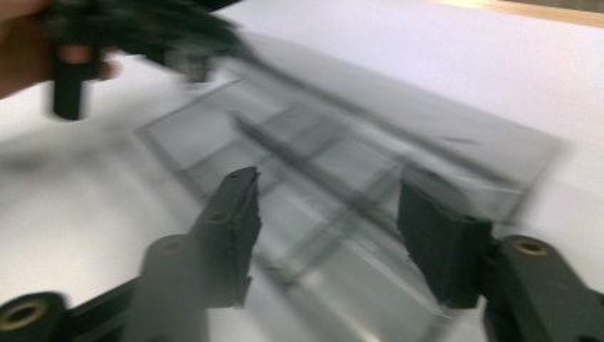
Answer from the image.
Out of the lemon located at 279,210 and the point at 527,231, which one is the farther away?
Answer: This photo doesn't show any lemon.
